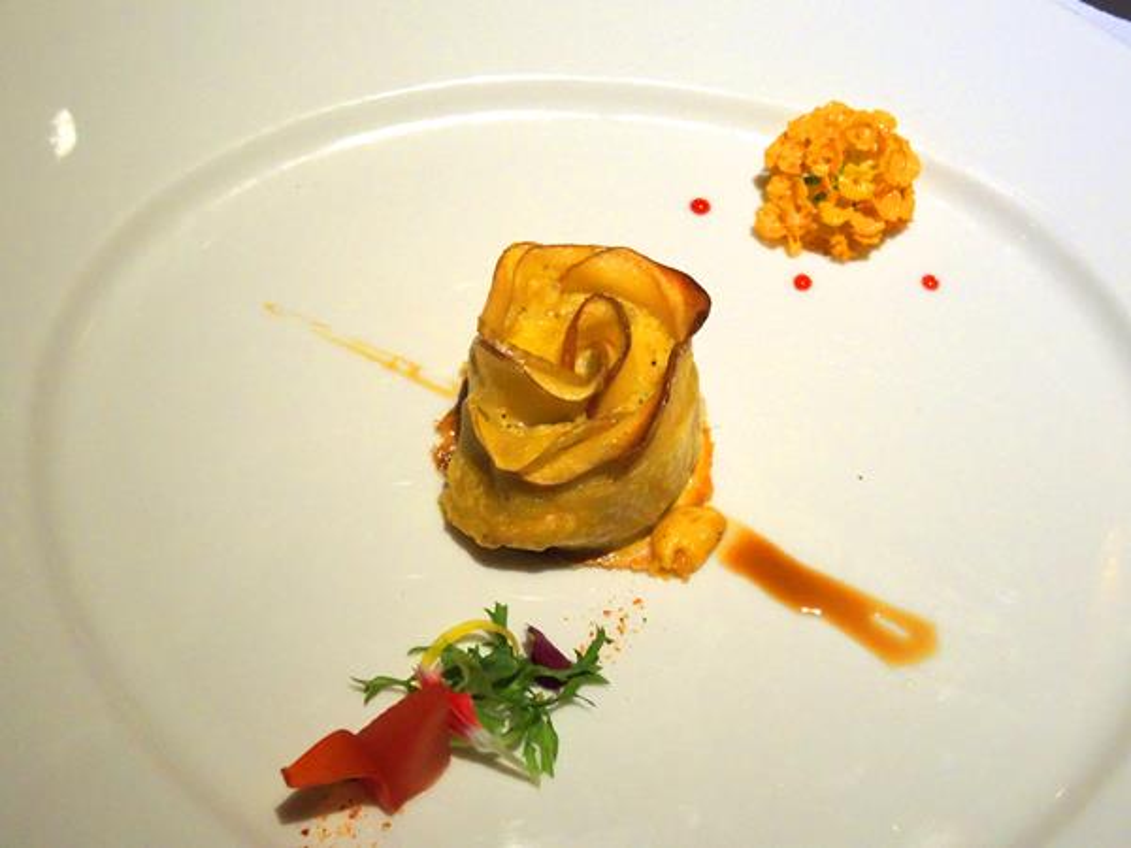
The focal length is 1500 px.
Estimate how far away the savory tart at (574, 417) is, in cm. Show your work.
Edges: (576, 244), (576, 555)
Actual size ≈ 5.7 cm
Size in the image = 555 − 244 = 311 px
Distance from the camera = focal length × actual size / size in the image = 1500 × 5.7 / 311 = 27.5 cm
